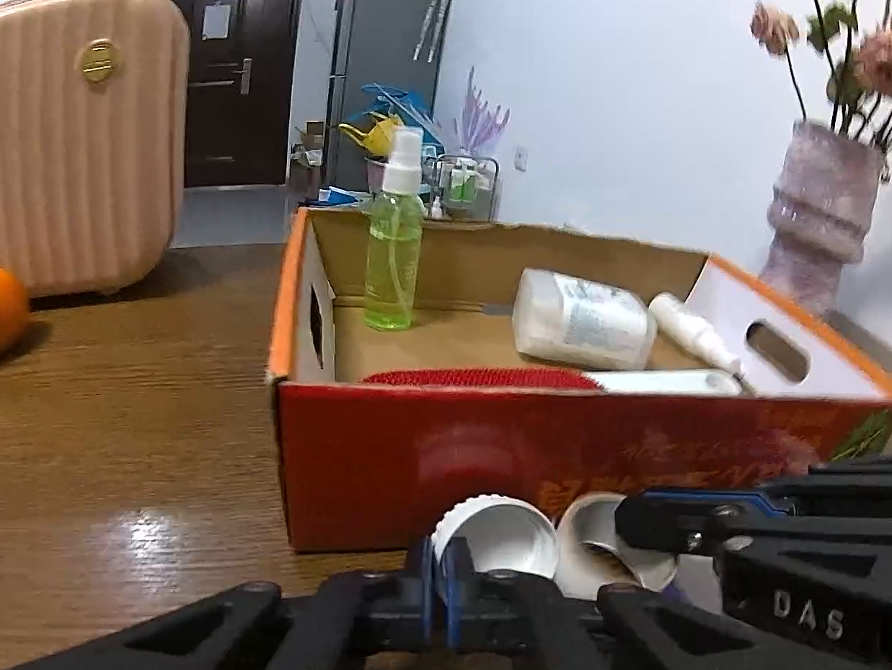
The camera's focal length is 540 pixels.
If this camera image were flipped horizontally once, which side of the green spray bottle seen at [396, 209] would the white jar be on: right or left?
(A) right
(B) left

(B) left

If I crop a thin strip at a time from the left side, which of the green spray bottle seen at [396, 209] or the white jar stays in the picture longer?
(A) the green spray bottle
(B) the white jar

(B) the white jar

